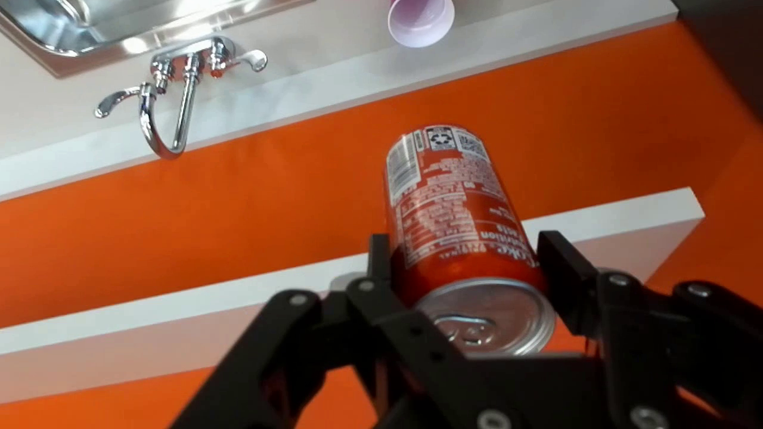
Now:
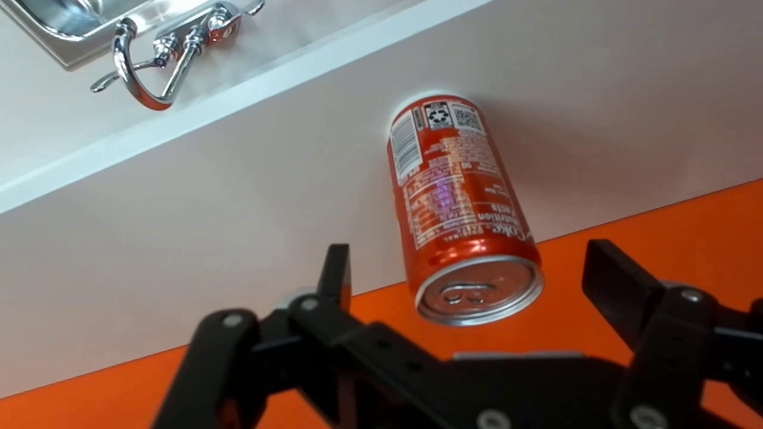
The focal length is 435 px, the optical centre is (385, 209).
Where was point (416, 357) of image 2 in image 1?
on the gripper
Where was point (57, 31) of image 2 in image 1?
[54, 48]
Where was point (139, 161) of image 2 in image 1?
[239, 312]
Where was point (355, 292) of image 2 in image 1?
hidden
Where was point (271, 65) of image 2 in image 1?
[261, 91]
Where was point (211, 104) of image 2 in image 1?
[289, 281]
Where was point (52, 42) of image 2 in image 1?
[46, 56]
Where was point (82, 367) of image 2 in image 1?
[134, 380]
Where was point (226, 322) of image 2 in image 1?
on the gripper
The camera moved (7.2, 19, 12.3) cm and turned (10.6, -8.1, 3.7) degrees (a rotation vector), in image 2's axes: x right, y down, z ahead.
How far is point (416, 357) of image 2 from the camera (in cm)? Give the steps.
In image 1: it moves with the camera, so can't triangulate
Depth ≈ 8.6 cm
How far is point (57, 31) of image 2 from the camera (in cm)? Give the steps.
In image 1: (54, 48)
Lens distortion: small
Without the rotation = (54, 48) rotated by (-10.6, 8.1, -3.7) degrees = (148, 161)
Parallax in y = 161 − 31 = 130 px
Pixels from centre = 161 − 209 = -48 px
Depth = (focal length × move down − pixels from centre × move ahead) ÷ parallax = (435 × 19 − (-48) × 12.3) ÷ 130 = (8265 − (-590.4)) ÷ 130 = 8855.4 ÷ 130 = 68.1 cm
